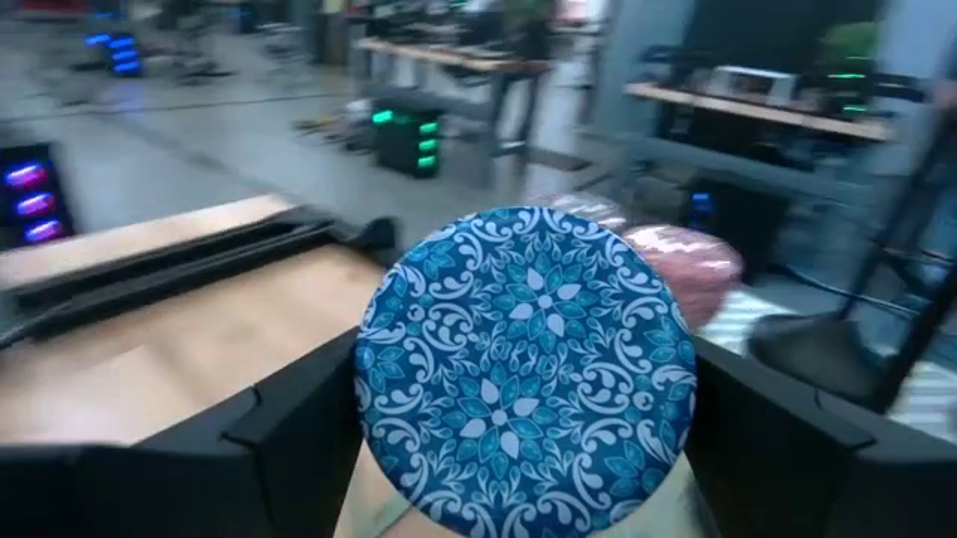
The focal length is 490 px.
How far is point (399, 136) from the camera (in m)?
3.410
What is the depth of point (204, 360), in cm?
40.0
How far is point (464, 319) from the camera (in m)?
0.089
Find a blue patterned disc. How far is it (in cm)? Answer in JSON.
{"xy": [527, 351], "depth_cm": 8.7}
